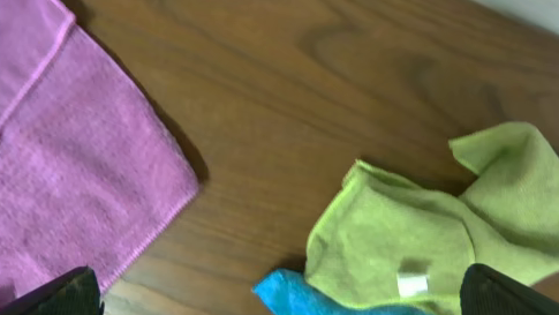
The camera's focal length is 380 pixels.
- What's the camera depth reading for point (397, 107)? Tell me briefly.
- I'd say 32.8 cm.
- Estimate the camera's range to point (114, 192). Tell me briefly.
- Looks like 29.9 cm.
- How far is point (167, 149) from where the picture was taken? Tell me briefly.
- Roughly 30.0 cm from the viewpoint.
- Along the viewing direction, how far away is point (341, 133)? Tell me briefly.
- Estimated at 32.2 cm.
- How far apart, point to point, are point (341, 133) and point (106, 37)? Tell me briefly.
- Just about 21.0 cm.
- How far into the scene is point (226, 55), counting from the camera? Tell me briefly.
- Its depth is about 31.2 cm.
